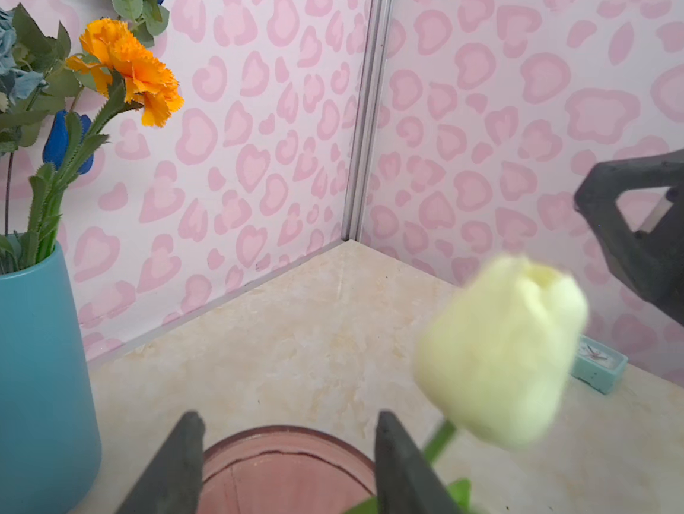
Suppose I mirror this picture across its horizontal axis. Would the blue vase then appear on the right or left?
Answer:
Left.
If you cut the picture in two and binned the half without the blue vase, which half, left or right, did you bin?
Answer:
Right.
